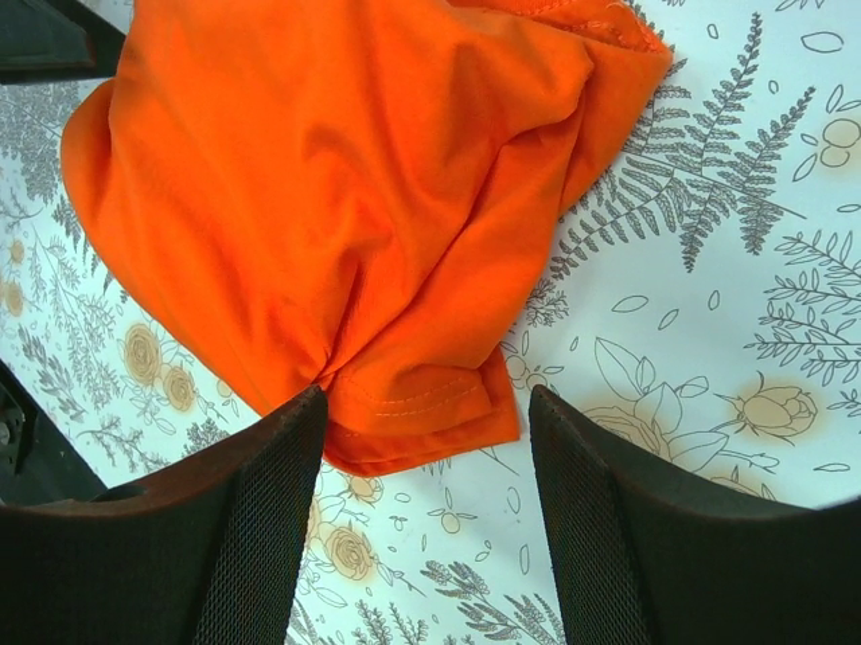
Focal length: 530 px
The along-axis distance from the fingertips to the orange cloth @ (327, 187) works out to 8.1 cm.
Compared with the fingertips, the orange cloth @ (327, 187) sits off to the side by 3.7 cm left.
